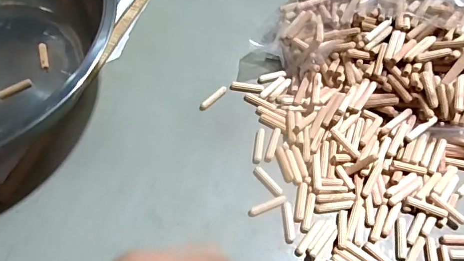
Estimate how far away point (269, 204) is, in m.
0.293
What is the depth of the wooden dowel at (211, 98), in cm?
34.3
